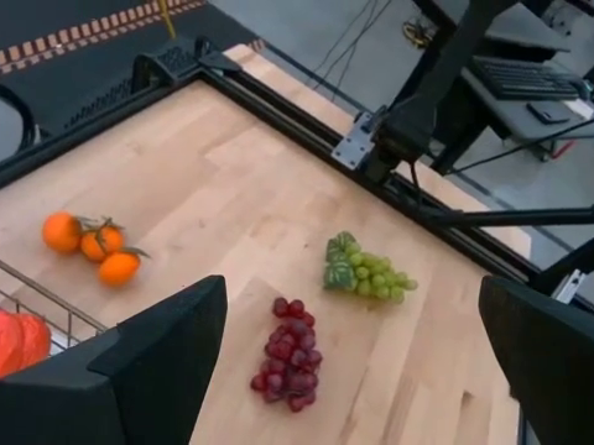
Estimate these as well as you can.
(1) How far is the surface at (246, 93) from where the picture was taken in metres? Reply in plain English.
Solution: Roughly 0.743 m.
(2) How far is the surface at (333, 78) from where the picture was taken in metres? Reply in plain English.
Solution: Roughly 2.658 m.
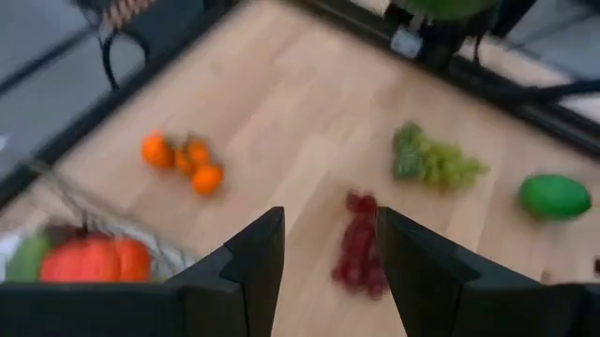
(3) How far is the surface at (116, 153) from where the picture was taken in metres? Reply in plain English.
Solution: Roughly 0.404 m.
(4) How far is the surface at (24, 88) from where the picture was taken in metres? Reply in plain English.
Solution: Roughly 1.376 m.
